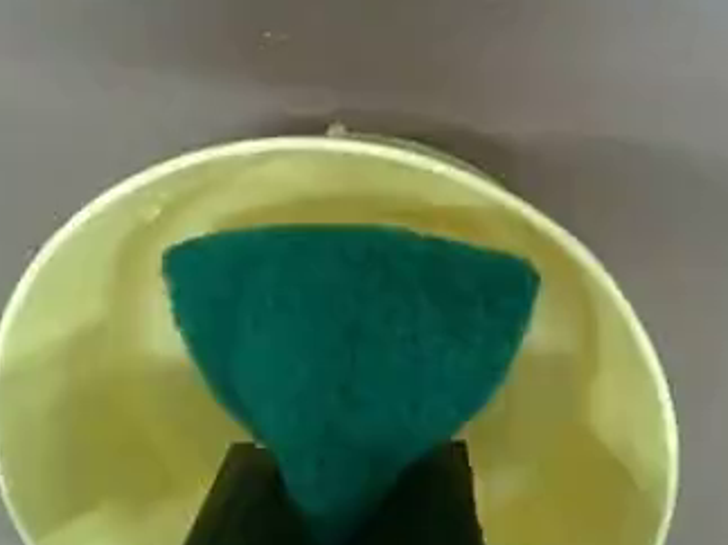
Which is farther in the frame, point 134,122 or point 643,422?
point 134,122

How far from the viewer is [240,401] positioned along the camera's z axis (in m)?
0.13

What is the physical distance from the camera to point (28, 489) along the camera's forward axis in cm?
16.2

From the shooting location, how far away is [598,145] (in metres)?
0.17

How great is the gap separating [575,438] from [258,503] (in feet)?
0.24

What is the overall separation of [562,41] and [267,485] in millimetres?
98

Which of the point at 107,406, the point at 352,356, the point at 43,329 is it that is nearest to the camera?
the point at 352,356

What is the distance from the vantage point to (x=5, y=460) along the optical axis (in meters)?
0.16

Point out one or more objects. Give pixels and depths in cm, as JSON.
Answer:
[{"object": "sponge", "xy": [348, 343], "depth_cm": 13.0}, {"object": "small yellow dish", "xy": [82, 386], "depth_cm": 16.9}]

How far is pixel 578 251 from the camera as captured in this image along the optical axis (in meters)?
0.13

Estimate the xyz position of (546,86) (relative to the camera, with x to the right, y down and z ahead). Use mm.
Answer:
(36, -36, 167)

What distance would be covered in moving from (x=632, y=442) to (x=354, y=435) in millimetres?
56

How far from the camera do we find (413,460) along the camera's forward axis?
5.13 inches

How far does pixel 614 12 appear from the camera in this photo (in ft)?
0.53

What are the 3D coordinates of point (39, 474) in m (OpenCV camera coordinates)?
(-0.059, 0.036, 0.163)

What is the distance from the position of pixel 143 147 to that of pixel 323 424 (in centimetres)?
8.3

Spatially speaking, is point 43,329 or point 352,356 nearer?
point 352,356

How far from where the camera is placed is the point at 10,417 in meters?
0.16
